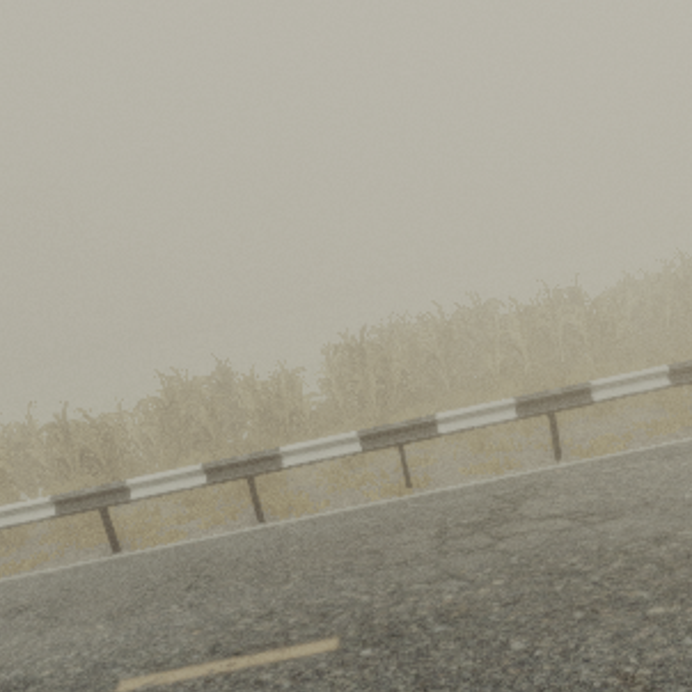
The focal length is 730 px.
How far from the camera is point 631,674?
167 inches

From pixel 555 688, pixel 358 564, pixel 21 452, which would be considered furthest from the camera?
pixel 21 452

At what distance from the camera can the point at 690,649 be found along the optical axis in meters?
4.35

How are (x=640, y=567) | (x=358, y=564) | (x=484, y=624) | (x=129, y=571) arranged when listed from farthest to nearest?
(x=129, y=571) → (x=358, y=564) → (x=640, y=567) → (x=484, y=624)

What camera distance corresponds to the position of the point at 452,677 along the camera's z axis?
4634 mm

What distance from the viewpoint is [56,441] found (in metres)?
12.9

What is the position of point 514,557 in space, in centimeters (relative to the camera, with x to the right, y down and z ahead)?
(151, 191, 627)

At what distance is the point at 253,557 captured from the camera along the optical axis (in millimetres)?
7846

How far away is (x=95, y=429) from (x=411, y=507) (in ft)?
23.5

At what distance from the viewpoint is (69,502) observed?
9478mm

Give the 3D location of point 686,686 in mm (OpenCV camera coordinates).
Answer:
(2026, 2027, 4007)

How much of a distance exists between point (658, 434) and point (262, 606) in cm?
612

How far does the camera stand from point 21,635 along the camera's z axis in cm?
700

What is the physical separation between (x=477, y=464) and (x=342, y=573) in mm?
4013

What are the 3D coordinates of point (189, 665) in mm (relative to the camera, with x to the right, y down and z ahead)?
(-1252, 2570, 5600)

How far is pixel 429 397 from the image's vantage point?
580 inches

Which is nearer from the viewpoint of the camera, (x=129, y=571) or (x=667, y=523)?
(x=667, y=523)

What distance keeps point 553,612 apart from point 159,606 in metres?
3.89

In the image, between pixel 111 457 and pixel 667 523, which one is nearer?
pixel 667 523
